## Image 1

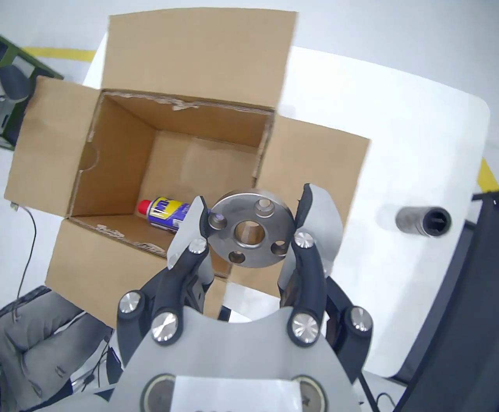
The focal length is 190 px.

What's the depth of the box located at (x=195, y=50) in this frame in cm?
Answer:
approx. 25.1 cm
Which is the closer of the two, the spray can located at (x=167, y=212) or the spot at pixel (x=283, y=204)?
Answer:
the spot at pixel (x=283, y=204)
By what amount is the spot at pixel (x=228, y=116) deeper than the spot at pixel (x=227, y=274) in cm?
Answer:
approx. 3.7 cm
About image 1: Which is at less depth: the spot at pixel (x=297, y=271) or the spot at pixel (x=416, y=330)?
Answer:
the spot at pixel (x=297, y=271)
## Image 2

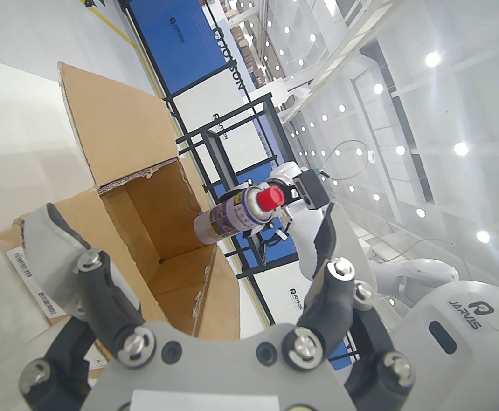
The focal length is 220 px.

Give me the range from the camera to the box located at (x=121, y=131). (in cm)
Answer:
approx. 24.9 cm
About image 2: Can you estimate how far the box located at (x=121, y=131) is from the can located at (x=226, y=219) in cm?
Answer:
approx. 20.7 cm
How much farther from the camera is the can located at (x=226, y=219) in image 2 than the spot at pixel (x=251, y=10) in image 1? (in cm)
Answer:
15.0 cm
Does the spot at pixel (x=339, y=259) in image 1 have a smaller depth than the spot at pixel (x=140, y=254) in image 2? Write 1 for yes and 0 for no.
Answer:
1
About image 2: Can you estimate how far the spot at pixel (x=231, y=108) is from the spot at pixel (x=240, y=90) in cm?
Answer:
approx. 29.4 cm
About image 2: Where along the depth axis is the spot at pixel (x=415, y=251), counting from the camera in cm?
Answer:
approx. 522.8 cm
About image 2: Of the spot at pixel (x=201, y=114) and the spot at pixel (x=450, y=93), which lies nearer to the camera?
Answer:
the spot at pixel (x=201, y=114)
